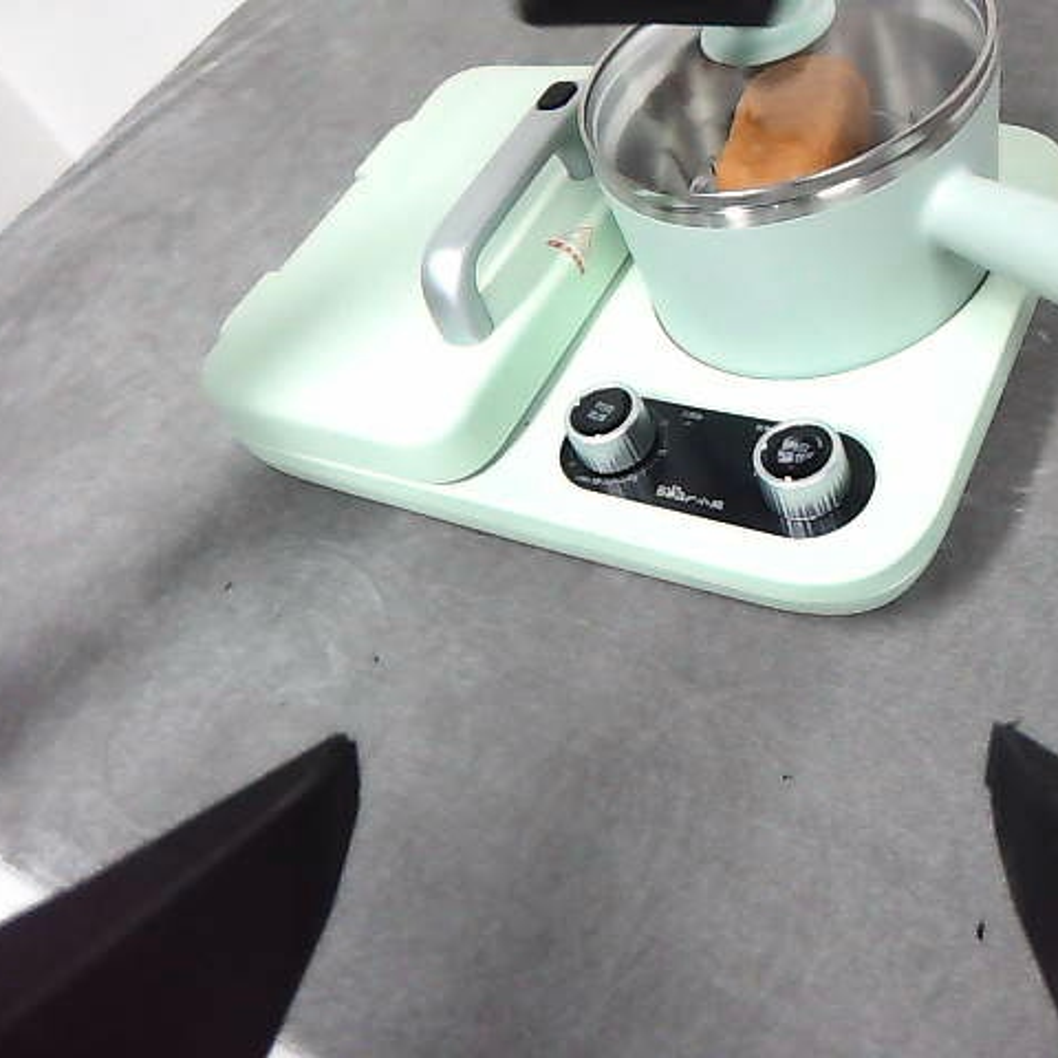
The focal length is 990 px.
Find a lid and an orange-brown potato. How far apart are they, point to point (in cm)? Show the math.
Lid: at (862, 49), depth ≈ 38.6 cm
Orange-brown potato: at (803, 111), depth ≈ 37.0 cm
Gap in the image plane ≈ 3.9 cm
Depth gap = 38.6 - 37.0 = 1.6 cm
Straight-line distance = √(gap in the image plane² + depth gap²) = √(3.9² + 1.6²) = 4.2 cm
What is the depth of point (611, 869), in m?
0.367
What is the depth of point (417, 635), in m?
0.457
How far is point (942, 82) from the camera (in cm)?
36.5
